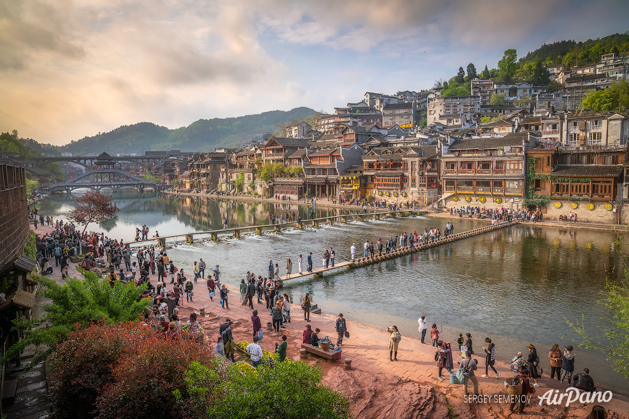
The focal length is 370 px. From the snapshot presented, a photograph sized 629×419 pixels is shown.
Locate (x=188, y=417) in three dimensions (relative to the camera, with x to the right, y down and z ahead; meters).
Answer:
(-2.49, 4.09, 7.30)

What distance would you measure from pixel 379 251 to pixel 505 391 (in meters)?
22.4

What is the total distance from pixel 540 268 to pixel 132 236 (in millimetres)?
45135

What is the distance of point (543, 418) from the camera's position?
1065cm

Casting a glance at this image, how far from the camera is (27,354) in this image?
43.7 feet

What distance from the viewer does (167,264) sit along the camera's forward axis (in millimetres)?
29531

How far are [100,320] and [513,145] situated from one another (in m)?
57.8

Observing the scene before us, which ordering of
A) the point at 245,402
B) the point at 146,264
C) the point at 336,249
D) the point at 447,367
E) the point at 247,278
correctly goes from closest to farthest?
1. the point at 245,402
2. the point at 447,367
3. the point at 247,278
4. the point at 146,264
5. the point at 336,249

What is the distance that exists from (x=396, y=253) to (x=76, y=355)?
28875 mm

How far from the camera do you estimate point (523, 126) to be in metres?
69.9

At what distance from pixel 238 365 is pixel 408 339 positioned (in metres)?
10.4

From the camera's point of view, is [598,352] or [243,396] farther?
[598,352]

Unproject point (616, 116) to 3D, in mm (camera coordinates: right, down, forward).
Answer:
(42302, -13027, 52000)

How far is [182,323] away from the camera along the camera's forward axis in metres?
16.6

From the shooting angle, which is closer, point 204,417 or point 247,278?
point 204,417

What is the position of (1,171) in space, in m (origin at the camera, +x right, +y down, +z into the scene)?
(-14.03, -1.71, 16.64)

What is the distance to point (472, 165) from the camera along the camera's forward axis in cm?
5962

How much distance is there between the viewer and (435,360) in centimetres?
1411

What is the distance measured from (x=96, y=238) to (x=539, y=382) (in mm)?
37120

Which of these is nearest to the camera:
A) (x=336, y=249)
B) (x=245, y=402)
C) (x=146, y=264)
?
(x=245, y=402)

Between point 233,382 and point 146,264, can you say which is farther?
point 146,264

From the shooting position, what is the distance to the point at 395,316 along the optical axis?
19.9 m

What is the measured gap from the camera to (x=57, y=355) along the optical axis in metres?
8.85
